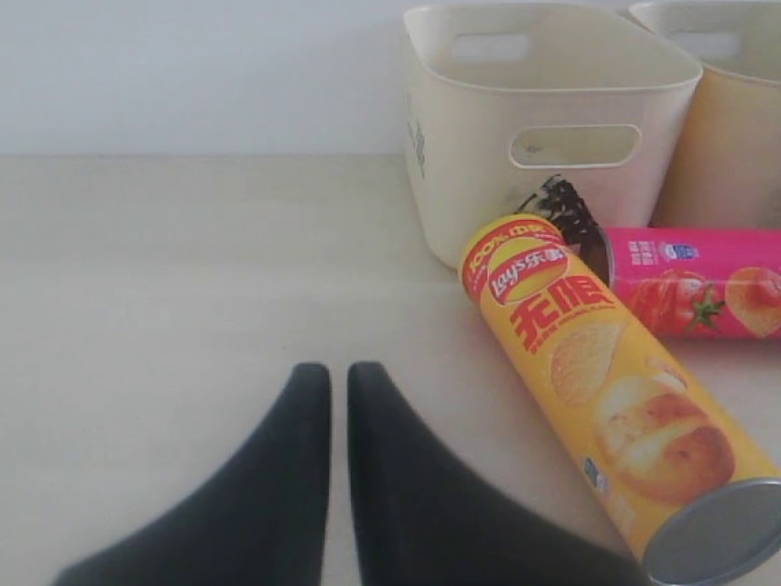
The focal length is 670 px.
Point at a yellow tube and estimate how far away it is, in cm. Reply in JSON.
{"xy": [609, 415], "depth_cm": 30.4}
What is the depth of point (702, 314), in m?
0.404
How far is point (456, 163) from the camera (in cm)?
45.4
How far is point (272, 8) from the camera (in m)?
0.618
